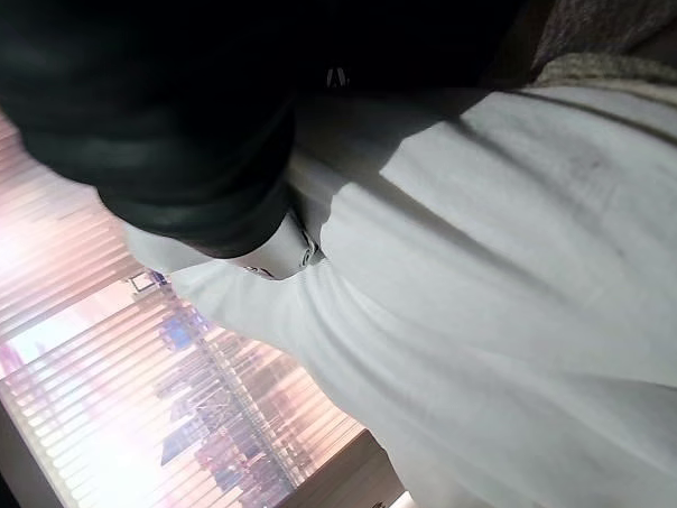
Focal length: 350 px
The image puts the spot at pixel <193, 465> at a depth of 113.9 centimetres.
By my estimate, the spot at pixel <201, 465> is 114.9 centimetres from the camera.
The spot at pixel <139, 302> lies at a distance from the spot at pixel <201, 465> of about 59.6 centimetres.
